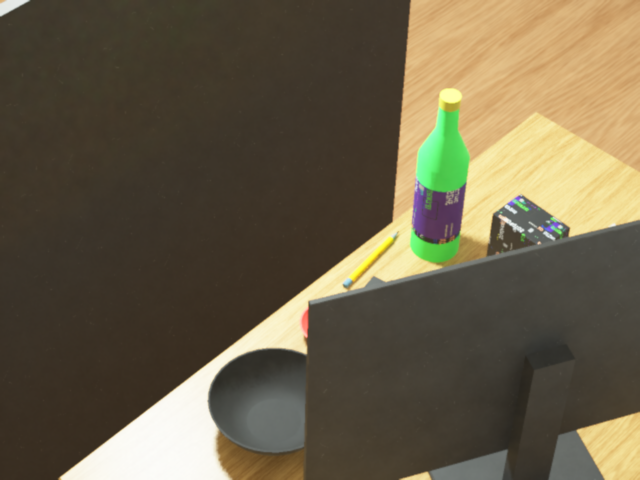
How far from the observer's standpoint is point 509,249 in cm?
216.8

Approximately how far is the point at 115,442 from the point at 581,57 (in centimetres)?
226.3

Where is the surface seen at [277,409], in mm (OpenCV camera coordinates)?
(-59, 236, 2116)

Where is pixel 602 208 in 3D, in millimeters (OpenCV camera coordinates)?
(449, -50, 2417)

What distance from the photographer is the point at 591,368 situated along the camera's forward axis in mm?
1908

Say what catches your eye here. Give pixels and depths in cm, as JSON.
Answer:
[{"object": "pen", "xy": [368, 261], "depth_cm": 231.1}, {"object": "bottle", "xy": [440, 186], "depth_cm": 221.1}]

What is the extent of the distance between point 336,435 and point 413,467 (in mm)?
155

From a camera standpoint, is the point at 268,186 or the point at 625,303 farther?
the point at 268,186

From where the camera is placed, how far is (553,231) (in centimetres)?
213.2

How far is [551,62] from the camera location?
3.961 meters

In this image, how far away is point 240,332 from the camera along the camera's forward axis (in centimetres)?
282.7

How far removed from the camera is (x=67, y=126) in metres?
2.143

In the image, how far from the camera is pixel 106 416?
2624 mm

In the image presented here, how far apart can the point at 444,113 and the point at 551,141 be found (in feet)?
1.428

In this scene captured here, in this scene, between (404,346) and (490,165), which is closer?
(404,346)

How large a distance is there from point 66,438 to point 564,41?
6.584ft

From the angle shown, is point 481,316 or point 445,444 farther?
point 445,444

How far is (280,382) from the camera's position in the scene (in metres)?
2.137
